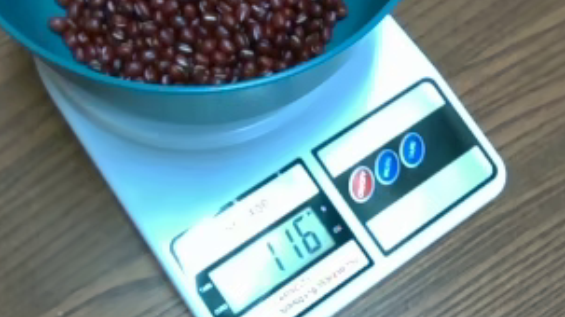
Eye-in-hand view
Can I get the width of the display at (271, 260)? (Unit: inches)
approx. 0.8 inches

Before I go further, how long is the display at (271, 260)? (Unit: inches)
approx. 2.0 inches

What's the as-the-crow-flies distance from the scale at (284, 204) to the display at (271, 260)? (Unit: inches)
approx. 1.0 inches

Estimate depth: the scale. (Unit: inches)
approx. 10.1 inches

